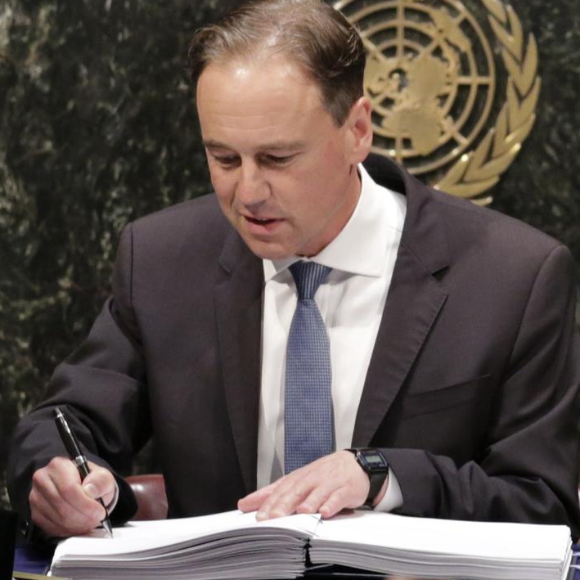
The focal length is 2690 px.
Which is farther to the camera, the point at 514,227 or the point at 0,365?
the point at 0,365

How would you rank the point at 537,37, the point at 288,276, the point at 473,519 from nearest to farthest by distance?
the point at 473,519, the point at 288,276, the point at 537,37

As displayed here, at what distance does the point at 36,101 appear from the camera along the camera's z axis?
8.41 metres

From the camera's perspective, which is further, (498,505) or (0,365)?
(0,365)

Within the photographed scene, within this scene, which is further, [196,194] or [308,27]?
[196,194]

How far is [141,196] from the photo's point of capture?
27.6 feet

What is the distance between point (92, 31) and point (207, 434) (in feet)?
9.12

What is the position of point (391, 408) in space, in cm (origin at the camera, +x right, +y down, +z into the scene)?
(21, 25, 562)

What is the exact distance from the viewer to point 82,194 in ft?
27.7

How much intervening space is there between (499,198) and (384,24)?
2.05 ft

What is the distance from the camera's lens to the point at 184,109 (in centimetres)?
834

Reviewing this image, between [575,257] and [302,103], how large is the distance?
2.87 meters

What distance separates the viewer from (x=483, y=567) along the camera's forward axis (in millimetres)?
4067

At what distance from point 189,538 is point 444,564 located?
1.30 feet

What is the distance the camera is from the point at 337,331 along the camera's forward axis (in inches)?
227

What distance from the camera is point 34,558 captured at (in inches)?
182

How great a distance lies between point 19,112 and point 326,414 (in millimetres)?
3147

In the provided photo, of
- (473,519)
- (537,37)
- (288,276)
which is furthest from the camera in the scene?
(537,37)

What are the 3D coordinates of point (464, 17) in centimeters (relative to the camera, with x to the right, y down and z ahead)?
(52, -81, 796)

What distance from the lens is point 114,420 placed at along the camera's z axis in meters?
5.68

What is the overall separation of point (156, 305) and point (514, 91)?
2.23 metres

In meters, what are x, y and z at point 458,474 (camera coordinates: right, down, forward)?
(0.32, 0.35, 5.05)

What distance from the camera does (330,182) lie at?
5.56m
